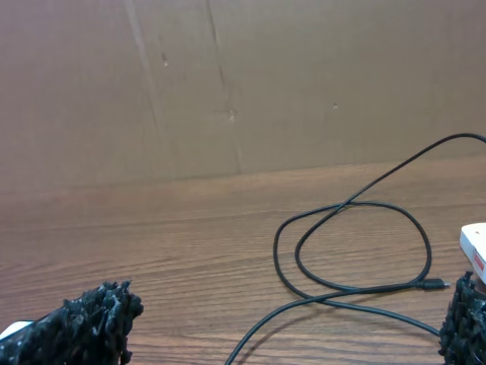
the small connector at pixel (x=430, y=284) separation from fingertips:
283 mm
